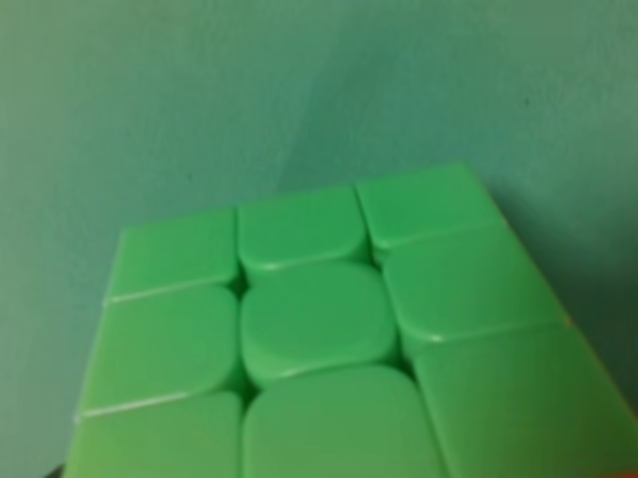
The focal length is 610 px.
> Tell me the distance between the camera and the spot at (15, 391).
It's roughly 17.0cm from the lens.
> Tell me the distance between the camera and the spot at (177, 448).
It's roughly 7.7cm from the lens.
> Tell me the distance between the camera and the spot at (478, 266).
It's roughly 9.6cm from the lens.
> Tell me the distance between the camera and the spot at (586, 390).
It's roughly 7.5cm from the lens.
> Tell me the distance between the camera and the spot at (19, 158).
It's roughly 14.4cm from the lens.
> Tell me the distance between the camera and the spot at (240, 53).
It's roughly 12.8cm from the lens.
